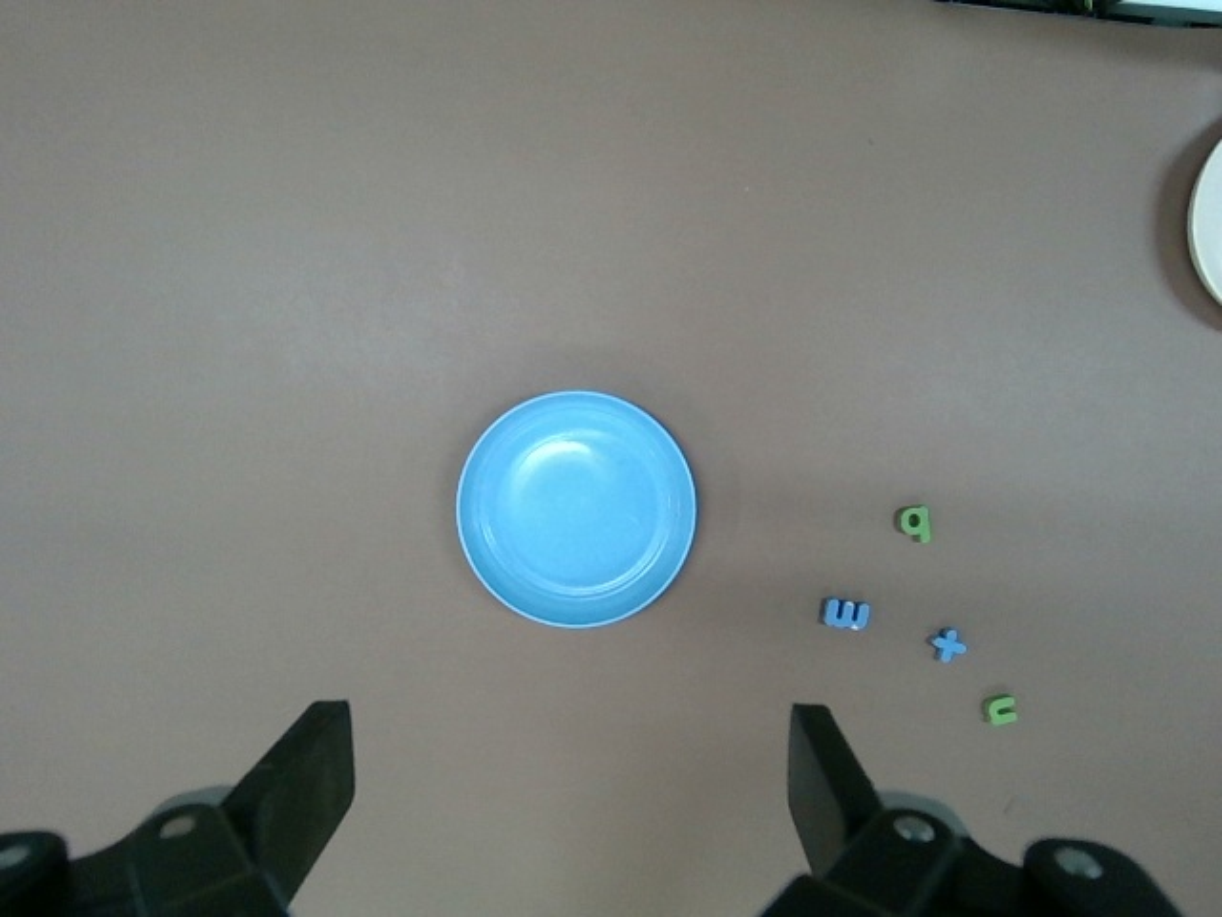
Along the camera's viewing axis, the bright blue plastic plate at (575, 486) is 63.5 cm out.
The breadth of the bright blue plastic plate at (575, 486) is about 19.9 cm.
